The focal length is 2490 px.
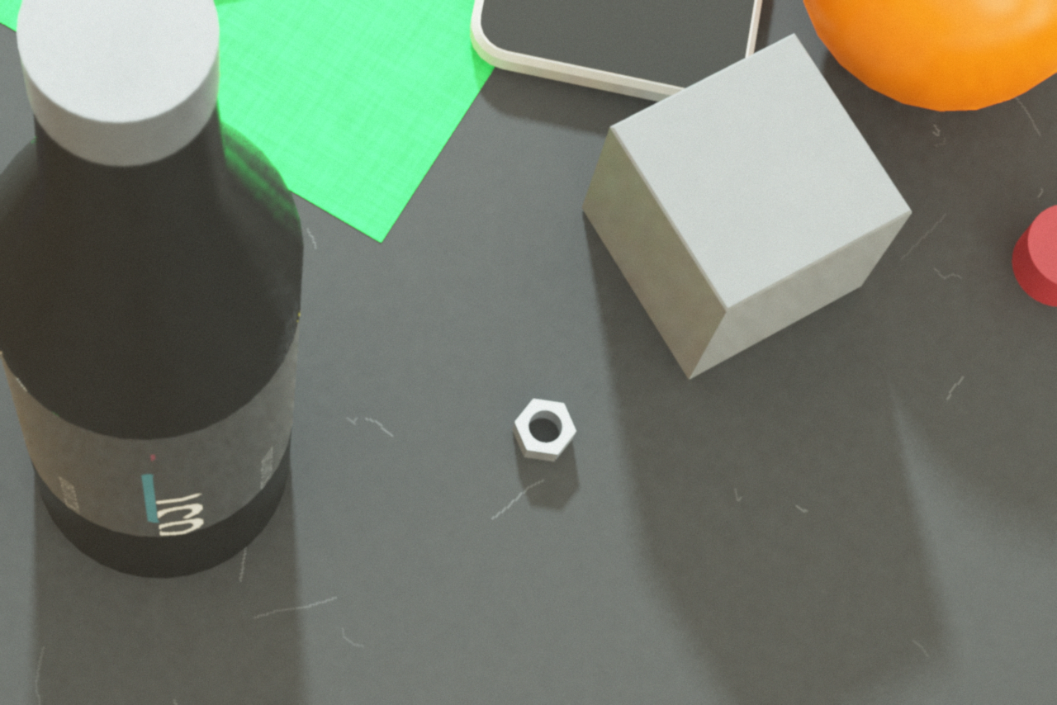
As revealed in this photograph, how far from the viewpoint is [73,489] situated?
0.525 m

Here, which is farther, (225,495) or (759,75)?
(759,75)

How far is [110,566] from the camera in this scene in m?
0.580

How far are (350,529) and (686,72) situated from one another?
0.145 meters

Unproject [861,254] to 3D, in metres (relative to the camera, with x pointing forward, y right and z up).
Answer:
(0.590, 0.079, 0.023)

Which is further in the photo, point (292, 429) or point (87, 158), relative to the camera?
point (292, 429)

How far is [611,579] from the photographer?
59.4cm

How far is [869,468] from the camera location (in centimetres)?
61.0

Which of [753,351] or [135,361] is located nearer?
[135,361]

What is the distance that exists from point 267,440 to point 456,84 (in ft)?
0.476

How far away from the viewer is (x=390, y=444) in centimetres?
59.9

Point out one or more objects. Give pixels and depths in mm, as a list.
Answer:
- bottle (146,290): 428 mm
- nut (552,414): 601 mm

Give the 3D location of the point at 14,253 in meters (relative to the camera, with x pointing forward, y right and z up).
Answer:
(0.438, -0.090, 0.017)

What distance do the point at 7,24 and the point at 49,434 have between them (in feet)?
0.547

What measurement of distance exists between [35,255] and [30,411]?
65 millimetres

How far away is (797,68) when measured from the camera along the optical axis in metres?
0.585

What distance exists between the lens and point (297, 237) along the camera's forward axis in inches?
18.21

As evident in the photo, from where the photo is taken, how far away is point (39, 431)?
49.8 cm
